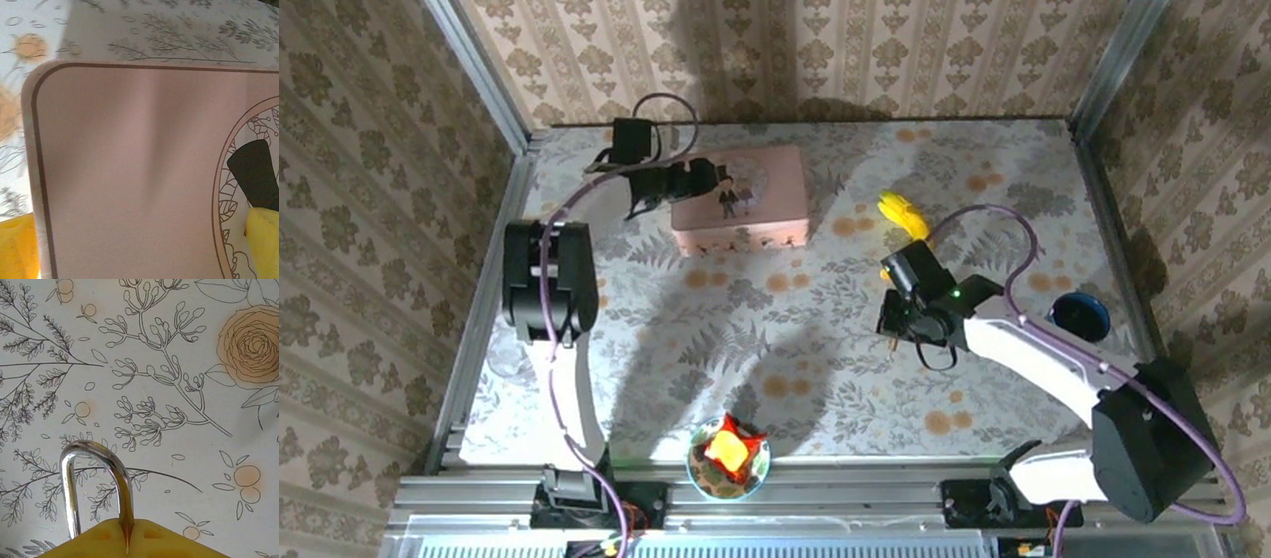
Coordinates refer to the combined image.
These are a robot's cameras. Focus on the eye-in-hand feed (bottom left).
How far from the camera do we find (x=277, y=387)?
0.490ft

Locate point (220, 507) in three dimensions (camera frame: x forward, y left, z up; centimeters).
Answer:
(15.7, -4.2, -4.6)

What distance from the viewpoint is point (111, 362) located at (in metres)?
0.16

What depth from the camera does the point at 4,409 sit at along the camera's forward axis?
0.576 feet

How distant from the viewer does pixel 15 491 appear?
17.7cm

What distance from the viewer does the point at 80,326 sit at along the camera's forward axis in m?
0.17

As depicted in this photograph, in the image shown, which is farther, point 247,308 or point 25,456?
point 25,456

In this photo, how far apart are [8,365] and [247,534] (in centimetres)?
16.3

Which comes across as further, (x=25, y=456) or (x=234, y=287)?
(x=25, y=456)

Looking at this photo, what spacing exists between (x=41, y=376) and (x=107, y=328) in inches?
1.85

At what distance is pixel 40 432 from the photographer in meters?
0.17

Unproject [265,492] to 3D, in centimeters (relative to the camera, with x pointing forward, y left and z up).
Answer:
(15.3, -6.3, -3.7)

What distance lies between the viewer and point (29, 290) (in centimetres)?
16.9

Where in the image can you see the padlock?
[72,500]

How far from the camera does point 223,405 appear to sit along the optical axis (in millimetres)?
154

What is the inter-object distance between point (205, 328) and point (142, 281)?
0.136ft
